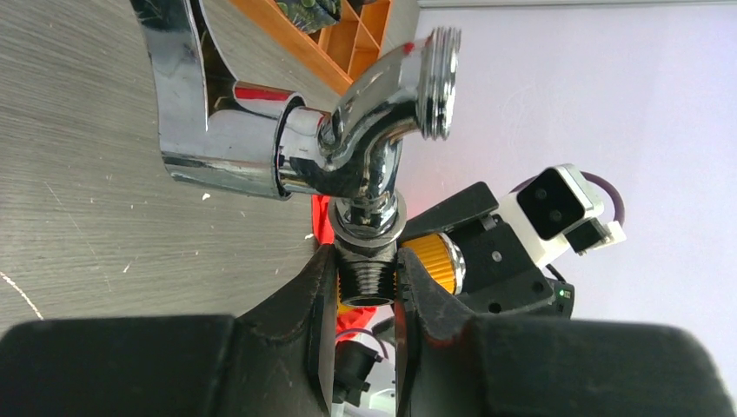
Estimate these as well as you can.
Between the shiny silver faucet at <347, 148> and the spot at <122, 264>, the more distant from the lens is the spot at <122, 264>.
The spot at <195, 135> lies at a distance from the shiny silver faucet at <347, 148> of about 47 mm.
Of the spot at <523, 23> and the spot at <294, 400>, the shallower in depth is the spot at <294, 400>.
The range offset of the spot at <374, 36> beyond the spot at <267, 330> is 542 mm.
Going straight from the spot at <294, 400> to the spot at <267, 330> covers 13 mm.
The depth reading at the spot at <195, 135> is 111 mm.
